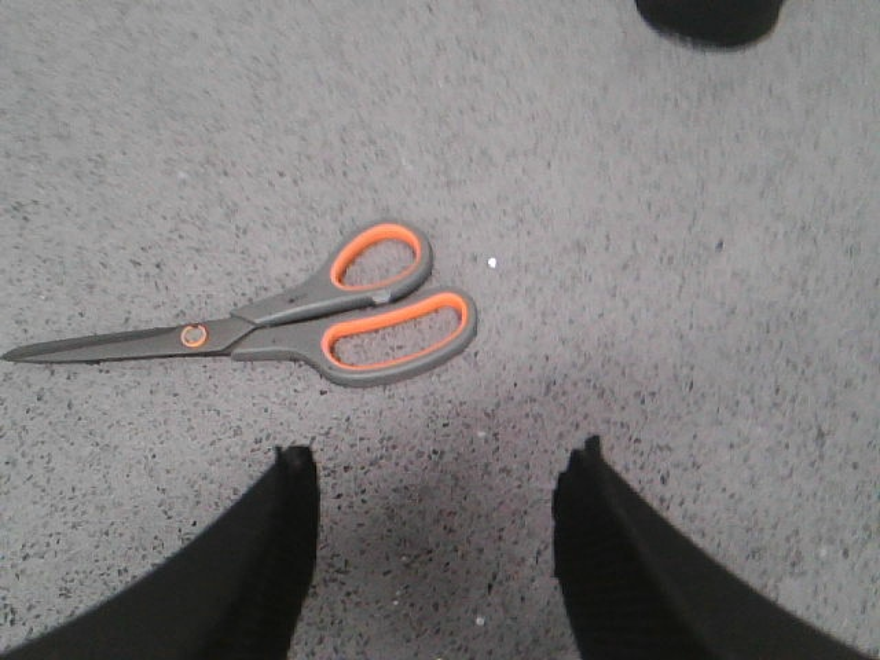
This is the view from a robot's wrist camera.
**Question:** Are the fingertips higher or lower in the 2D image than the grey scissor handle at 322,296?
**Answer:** lower

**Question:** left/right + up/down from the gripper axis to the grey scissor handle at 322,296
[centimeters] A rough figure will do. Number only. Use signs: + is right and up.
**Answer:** (-5, -3)

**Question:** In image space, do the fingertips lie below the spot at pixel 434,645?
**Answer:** no

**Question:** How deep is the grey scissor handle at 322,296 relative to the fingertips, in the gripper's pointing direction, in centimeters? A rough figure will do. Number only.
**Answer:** 18

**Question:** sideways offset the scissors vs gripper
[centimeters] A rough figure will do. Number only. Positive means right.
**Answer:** -6

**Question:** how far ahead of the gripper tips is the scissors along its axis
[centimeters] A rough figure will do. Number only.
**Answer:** 18

